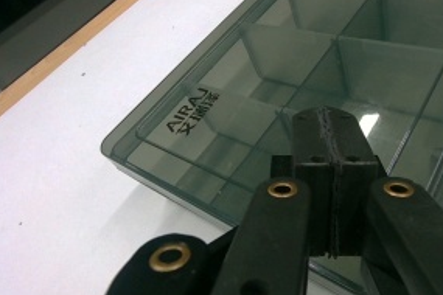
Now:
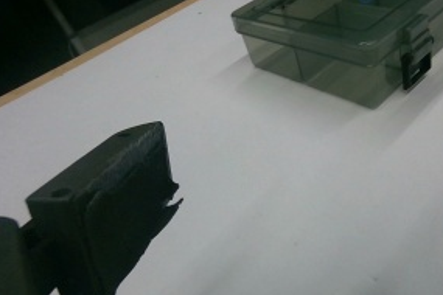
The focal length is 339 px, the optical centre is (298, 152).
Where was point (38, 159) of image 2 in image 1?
out of view
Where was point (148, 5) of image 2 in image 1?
[52, 10]
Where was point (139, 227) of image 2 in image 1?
on the gripper
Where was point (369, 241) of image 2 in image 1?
out of view
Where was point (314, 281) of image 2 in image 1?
out of view
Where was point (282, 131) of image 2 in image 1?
out of view
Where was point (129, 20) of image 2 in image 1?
[33, 32]
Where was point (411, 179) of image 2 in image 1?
out of view
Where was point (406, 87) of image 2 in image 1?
hidden
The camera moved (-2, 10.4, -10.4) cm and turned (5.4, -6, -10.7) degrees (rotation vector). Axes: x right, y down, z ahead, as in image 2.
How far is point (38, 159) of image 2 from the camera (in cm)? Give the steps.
In image 1: out of view, so can't triangulate
Estimated depth ≈ 25.6 cm
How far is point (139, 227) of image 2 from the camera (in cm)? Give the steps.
In image 1: it moves with the camera, so can't triangulate
Estimated depth ≈ 8.1 cm
